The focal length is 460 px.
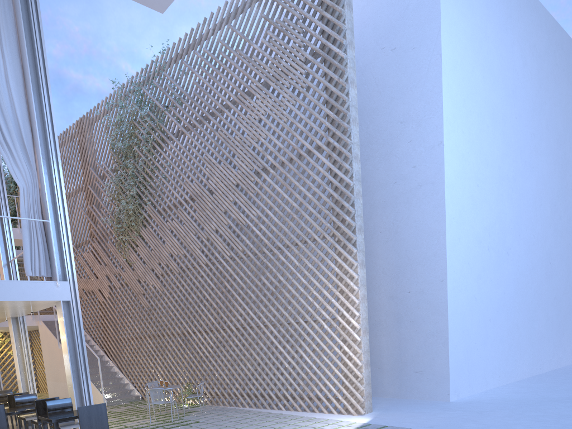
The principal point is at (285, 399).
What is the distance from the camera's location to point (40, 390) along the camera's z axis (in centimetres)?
916

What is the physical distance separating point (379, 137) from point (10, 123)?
11.3 feet

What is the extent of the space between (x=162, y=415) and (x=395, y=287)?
2910mm

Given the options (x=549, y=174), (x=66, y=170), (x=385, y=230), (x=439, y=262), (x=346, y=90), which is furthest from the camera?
(x=66, y=170)

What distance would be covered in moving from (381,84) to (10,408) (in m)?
4.84

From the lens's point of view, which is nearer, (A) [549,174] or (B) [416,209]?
(B) [416,209]

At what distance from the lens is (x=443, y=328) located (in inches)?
182

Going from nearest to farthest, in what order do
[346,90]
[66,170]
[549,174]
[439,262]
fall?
1. [346,90]
2. [439,262]
3. [549,174]
4. [66,170]

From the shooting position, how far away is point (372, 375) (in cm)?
536

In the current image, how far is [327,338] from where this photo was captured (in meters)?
4.38

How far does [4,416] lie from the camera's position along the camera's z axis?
3.64m

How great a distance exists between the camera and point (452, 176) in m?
4.48

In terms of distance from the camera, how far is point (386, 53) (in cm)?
463

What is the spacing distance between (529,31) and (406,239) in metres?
3.29

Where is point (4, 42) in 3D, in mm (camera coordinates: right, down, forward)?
(-2258, -2858, 3683)

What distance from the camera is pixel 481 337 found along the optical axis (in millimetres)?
5086

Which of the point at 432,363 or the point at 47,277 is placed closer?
the point at 47,277

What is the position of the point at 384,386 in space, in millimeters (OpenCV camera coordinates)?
(1127, -149, 5253)

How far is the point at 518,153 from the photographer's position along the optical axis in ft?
18.0

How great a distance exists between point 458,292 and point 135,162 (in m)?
4.38

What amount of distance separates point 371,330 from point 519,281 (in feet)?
6.80

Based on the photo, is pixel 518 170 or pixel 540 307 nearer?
pixel 518 170

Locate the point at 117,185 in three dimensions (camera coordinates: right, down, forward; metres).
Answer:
(-2.28, -2.89, 6.22)
